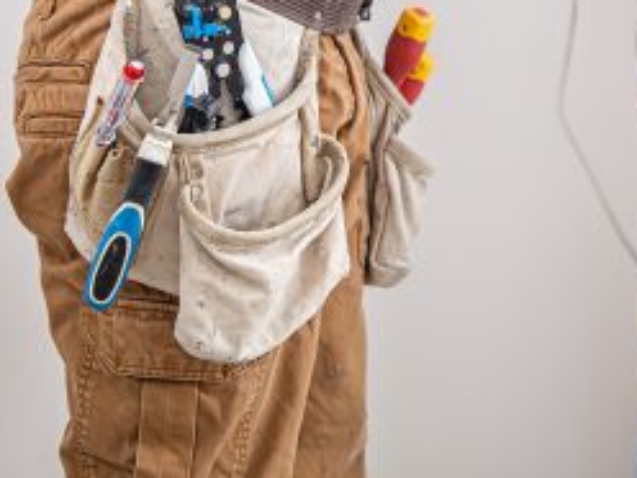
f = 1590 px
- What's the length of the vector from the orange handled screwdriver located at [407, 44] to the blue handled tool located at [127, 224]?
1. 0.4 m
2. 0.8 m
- 1
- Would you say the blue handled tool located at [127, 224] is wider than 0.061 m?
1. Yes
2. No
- 2
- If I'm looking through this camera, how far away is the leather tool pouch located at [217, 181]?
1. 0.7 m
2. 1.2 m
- 2
